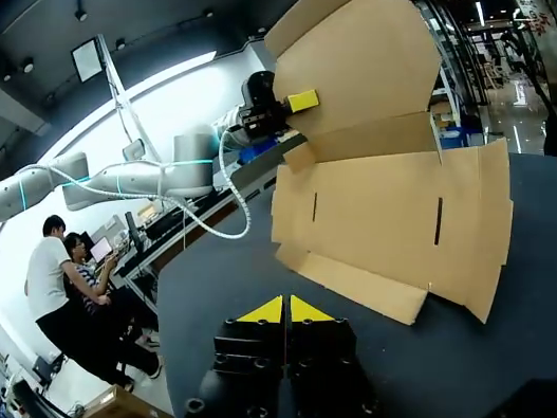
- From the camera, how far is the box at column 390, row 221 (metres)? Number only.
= 0.222
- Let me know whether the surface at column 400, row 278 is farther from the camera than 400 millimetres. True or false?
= False
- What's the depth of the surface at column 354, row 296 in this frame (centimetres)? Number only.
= 22.7
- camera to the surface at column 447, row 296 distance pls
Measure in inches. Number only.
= 5.8
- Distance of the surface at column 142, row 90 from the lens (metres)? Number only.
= 2.402
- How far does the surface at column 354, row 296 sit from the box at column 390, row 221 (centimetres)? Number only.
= 9.3
